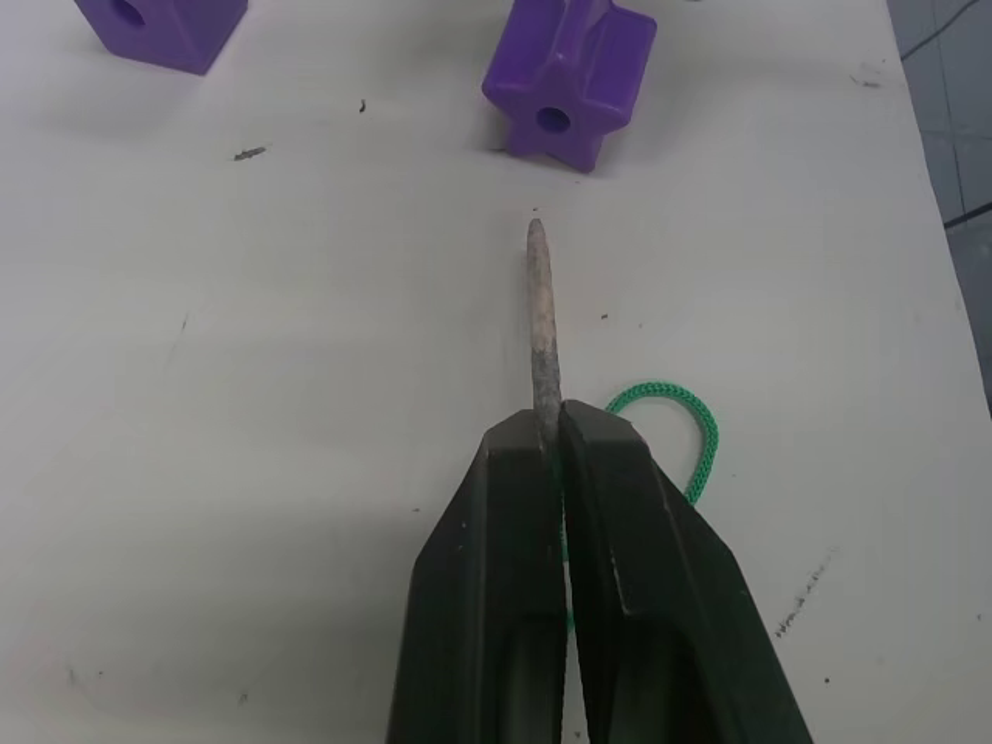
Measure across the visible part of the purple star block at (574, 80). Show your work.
Actual size: about 3.1 cm
Endpoints: (493, 57), (635, 99)
Size in pixels = sqrt((635 - 493)^2 + (99 - 57)^2) = 148 px
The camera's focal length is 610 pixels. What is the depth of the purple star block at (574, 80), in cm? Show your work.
Distance from the camera = focal length * actual size / size in pixels = 610 * 3.1 / 148 = 12.8 cm
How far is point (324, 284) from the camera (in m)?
0.134
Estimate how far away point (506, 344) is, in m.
0.127
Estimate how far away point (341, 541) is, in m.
0.112
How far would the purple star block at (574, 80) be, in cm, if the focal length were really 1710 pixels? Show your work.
Distance from the camera = focal length * actual size / size in pixels = 1710 * 3.1 / 148 = 35.8 cm
